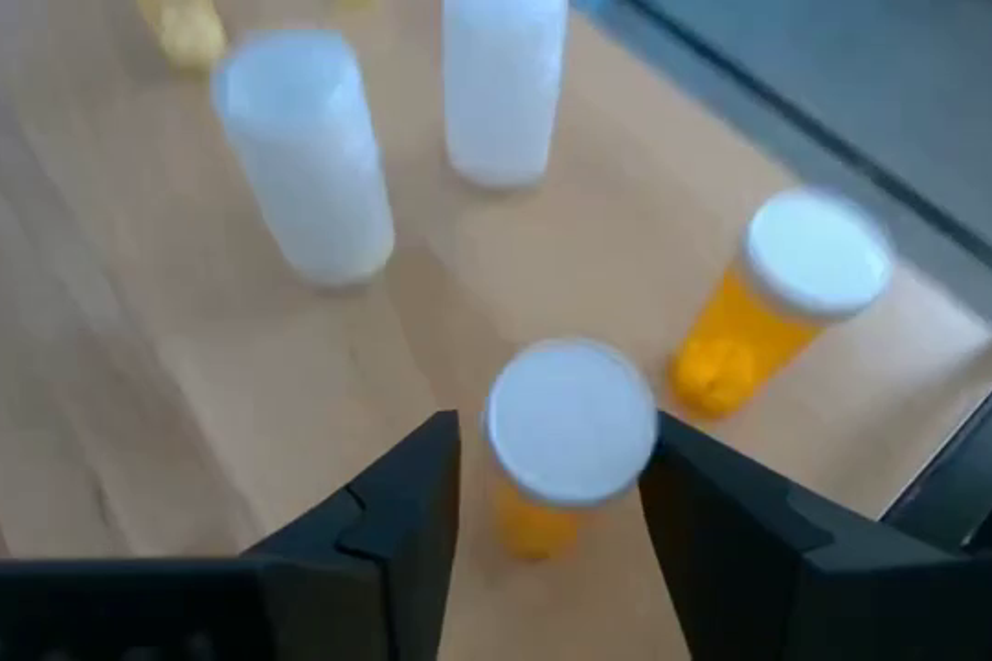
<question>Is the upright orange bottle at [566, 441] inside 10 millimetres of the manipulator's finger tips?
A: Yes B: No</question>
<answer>B</answer>
